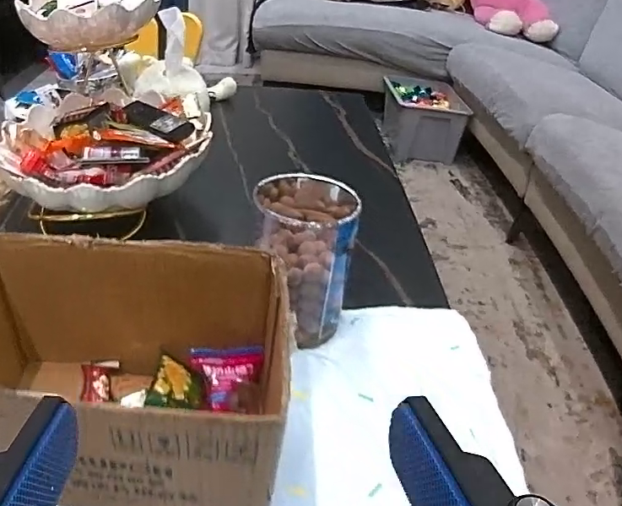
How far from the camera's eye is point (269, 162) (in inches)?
31.99

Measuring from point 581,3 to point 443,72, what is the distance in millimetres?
775

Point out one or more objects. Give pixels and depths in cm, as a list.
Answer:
- box [141, 460]: 27.5 cm
- grey bin [424, 117]: 170.4 cm

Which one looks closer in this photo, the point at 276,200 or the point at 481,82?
the point at 276,200

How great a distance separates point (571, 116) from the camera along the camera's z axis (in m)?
1.181

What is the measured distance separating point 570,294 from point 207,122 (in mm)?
1091

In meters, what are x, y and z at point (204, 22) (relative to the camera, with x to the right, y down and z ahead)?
(-0.505, -1.165, 2.405)

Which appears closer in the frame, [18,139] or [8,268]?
[8,268]

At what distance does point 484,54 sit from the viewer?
5.388 feet

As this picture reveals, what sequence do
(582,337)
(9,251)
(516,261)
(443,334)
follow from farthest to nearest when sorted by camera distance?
(516,261)
(582,337)
(443,334)
(9,251)

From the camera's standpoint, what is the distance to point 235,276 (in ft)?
1.243

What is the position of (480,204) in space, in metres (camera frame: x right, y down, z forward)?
(0.546, -0.152, 1.604)

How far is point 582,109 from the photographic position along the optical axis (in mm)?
1280

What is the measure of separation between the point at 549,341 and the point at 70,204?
1.067 meters

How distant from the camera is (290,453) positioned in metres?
0.404

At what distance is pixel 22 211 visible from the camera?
0.636m

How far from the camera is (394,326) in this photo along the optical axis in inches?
21.03

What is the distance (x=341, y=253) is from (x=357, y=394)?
0.128 metres
